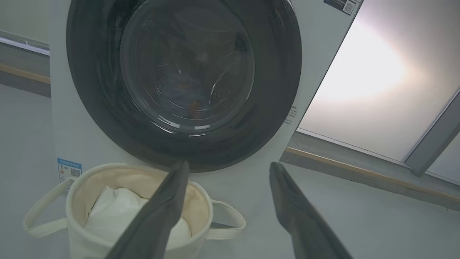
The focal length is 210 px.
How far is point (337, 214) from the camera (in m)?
1.02
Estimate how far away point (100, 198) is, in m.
0.53
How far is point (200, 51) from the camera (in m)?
0.47
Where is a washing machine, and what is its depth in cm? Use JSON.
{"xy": [144, 96], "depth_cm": 51.3}
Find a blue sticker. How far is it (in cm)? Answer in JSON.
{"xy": [70, 169], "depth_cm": 57.3}
